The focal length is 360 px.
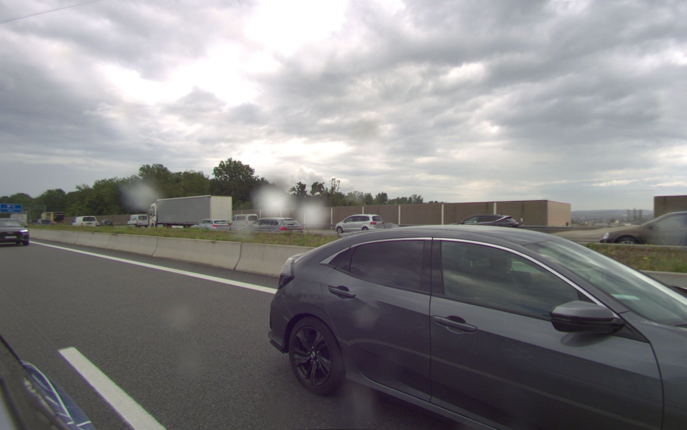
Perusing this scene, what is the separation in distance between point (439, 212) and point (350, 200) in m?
28.7

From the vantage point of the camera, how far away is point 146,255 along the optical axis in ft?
48.2

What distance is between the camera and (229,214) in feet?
126

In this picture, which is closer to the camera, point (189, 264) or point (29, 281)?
point (29, 281)

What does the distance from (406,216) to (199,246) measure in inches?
1124

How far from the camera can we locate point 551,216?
1147 inches

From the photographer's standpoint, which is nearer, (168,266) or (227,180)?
(168,266)

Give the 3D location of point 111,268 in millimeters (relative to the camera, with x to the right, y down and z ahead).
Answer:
(-7219, 1684, 11376)

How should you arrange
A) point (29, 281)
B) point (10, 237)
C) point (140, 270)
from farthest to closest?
point (10, 237) > point (140, 270) > point (29, 281)

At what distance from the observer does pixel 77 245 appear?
21880mm

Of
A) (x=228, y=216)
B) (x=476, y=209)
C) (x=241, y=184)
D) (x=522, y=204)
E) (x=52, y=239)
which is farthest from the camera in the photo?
(x=241, y=184)

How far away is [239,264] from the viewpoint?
10.4m

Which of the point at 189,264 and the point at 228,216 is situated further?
the point at 228,216

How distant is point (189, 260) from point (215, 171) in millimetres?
61914

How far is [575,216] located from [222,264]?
28058 millimetres

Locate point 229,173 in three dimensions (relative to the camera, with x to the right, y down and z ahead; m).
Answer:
(-21.15, -7.67, 69.67)

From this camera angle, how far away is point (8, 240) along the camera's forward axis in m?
23.1

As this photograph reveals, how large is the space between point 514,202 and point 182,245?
91.0 feet

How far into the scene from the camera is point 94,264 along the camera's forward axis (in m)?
12.5

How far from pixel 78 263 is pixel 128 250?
316 cm

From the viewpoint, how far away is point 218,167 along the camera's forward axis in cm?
6979

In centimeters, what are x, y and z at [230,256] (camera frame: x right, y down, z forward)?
(-324, 124, 1081)

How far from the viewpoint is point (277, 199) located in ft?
239
